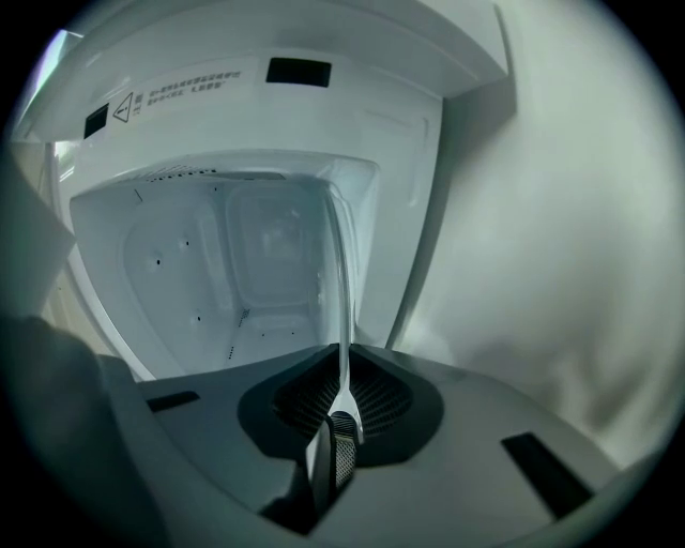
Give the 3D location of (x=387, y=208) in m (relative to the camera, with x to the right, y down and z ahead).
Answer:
(0.019, -0.027, 0.067)

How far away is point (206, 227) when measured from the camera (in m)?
0.208

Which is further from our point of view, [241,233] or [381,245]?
[241,233]

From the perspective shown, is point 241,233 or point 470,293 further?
point 241,233

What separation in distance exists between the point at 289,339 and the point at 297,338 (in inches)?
0.63

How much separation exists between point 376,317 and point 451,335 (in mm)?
47

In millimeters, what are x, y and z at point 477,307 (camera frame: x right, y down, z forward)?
(68, 19, 67)

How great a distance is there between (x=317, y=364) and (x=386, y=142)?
0.360ft

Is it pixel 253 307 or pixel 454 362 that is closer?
pixel 454 362

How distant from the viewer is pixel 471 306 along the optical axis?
2.79 inches

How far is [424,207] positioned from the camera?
0.071 meters

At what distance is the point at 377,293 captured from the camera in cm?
8.7

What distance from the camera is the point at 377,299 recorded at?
8.8 cm

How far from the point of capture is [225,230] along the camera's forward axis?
248 mm

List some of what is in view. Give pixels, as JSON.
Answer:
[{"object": "clear round glass turntable plate", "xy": [344, 288]}]

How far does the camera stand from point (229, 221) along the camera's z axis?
245 millimetres

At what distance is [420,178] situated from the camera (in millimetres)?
64

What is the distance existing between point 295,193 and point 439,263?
0.782ft
